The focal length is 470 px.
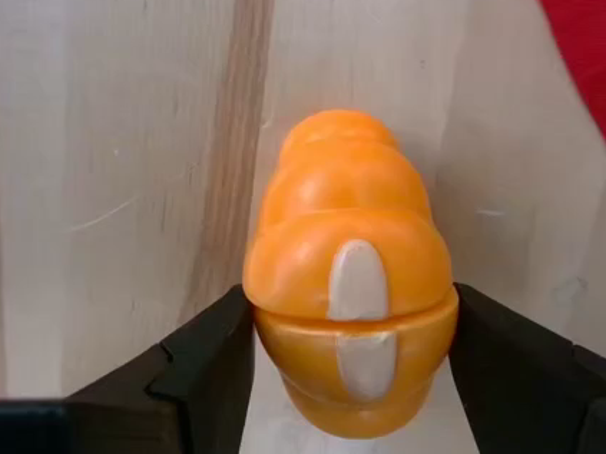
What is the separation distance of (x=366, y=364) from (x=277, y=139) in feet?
0.18

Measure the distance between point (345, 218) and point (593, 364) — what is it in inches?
1.77

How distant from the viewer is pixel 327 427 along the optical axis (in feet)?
0.31

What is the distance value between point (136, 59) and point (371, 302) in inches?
2.93

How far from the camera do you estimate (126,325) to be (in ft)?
0.39

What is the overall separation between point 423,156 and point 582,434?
69 millimetres

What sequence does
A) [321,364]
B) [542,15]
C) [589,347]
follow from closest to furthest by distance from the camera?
[321,364]
[542,15]
[589,347]

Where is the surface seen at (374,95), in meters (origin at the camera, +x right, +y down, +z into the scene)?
(0.017, -0.031, 0.108)

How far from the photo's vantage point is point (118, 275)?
116mm

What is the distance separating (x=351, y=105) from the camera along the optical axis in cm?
10.8

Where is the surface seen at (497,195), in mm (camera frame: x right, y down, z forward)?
(49, -8, 115)

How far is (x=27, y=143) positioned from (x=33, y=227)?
20 mm

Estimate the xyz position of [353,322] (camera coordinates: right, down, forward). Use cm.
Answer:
(0.9, 1.7, 8.3)

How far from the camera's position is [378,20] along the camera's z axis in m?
0.10

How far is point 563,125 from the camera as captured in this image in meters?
0.11

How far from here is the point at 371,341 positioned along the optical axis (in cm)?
8.2

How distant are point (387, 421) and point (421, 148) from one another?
6.2 cm

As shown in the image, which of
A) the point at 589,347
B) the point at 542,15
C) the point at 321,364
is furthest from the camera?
the point at 589,347

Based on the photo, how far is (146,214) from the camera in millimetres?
113

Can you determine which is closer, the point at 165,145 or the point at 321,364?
the point at 321,364

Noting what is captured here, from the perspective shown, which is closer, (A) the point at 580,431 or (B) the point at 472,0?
(A) the point at 580,431

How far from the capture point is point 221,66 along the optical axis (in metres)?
0.11
